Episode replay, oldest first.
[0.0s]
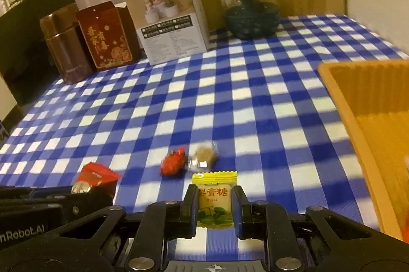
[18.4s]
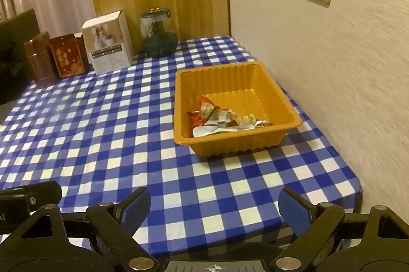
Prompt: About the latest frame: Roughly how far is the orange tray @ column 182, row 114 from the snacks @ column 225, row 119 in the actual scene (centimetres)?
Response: 8.0

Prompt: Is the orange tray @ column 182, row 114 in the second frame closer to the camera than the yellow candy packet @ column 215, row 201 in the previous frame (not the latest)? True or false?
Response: False.

